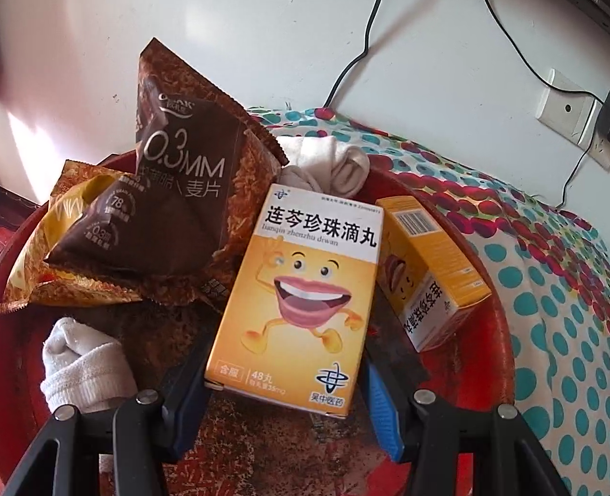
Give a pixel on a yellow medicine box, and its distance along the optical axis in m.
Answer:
(298,292), 0.105 m

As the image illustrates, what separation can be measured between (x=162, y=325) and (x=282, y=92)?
375 mm

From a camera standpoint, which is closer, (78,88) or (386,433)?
(386,433)

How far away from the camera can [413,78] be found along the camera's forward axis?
330 millimetres

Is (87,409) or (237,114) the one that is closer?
(87,409)

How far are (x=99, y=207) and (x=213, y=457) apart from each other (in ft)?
0.392

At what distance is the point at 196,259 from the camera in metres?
0.110

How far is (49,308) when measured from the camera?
14.1cm

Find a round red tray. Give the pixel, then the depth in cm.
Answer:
(490, 341), 14.0 cm

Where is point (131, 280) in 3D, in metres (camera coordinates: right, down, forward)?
(-0.065, 0.012, 0.098)

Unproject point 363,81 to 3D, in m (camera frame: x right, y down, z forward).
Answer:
(0.083, -0.229, 0.356)

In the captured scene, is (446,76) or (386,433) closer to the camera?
(386,433)

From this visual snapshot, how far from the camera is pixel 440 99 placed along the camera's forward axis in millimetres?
336

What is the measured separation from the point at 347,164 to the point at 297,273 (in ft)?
0.419

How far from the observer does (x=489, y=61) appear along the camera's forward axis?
0.896ft

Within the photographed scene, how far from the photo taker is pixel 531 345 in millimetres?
162

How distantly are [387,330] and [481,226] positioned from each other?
18.4cm

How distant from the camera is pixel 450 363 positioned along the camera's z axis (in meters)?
0.160

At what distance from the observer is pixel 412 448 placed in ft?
0.202
